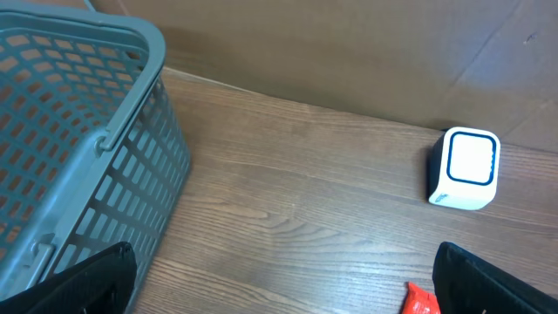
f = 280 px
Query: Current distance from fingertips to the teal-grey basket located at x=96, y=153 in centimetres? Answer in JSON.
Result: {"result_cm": 25.9}
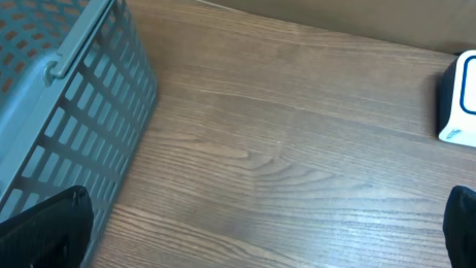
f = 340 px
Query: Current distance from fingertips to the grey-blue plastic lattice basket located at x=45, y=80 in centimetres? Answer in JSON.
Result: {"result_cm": 25.7}
